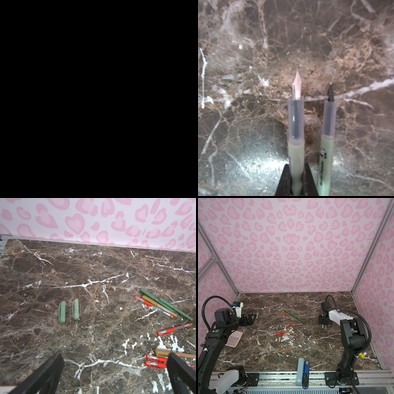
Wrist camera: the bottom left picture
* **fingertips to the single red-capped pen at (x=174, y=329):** 0.335 m
